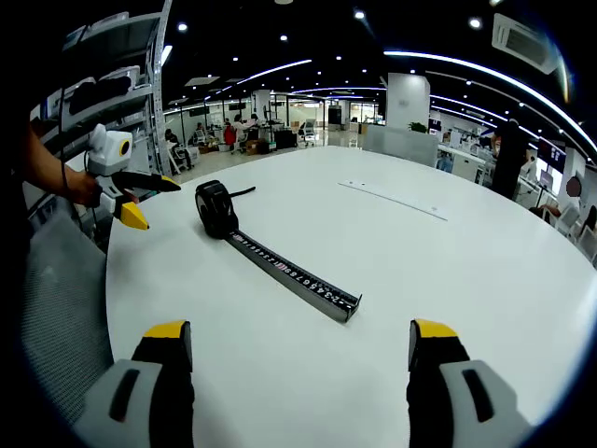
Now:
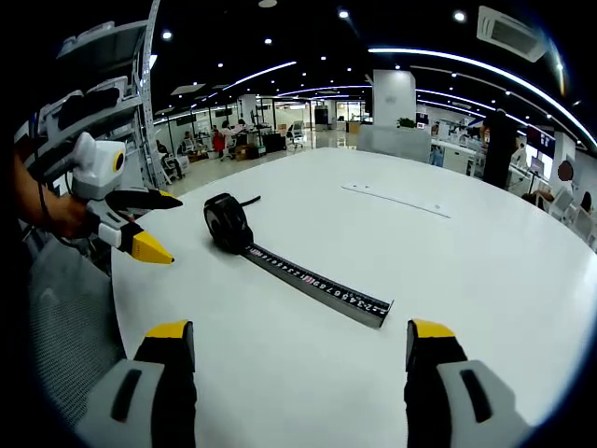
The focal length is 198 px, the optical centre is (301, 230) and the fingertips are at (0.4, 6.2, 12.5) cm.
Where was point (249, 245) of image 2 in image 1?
[233, 230]
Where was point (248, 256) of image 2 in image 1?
[231, 241]
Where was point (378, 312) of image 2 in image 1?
[344, 306]
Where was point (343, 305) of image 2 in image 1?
[310, 295]
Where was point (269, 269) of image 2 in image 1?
[247, 254]
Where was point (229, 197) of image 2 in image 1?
[219, 184]
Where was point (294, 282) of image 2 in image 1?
[268, 268]
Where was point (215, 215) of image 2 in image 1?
[204, 200]
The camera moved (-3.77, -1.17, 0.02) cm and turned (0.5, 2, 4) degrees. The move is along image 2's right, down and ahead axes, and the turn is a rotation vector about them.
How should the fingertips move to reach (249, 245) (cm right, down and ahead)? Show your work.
Match in image 1: (233, 230)
Lens distortion: small
Corrected for the turn = (233, 230) rotated by (-0.5, -2, -4) degrees = (225, 237)
Shift in x = 225 − 249 = -24 px
Pixels from centre = 225 − 301 = -76 px
Depth = (focal length × move right − pixels from centre × move ahead) / shift = (198 × (-3.77) − (-76) × 0.02) / (-24) = (-746.46 − (-1.52)) / (-24) = -744.94 / (-24) = 31.0 cm
Right of the camera ≈ -8.4 cm
Down from the camera ≈ 2.3 cm
From the fingertips = (right, down, depth) − fingertips = (-8.4, 2.3, 31.0) − (0.4, 6.2, 12.5) = (-8.8, -3.9, 18.5) cm
Between the fingers? no
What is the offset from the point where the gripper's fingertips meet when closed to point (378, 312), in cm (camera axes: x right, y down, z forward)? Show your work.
Match in image 1: (344, 306)
Lens distortion: too large to triangulate
Depth ≈ 18.4 cm
Right of the camera ≈ 8.0 cm
Down from the camera ≈ 8.6 cm
From the fingertips = (right, down, depth) − fingertips = (8.0, 8.6, 18.4) − (0.4, 6.2, 12.5) = (7.6, 2.4, 5.9) cm
Between the fingers? no
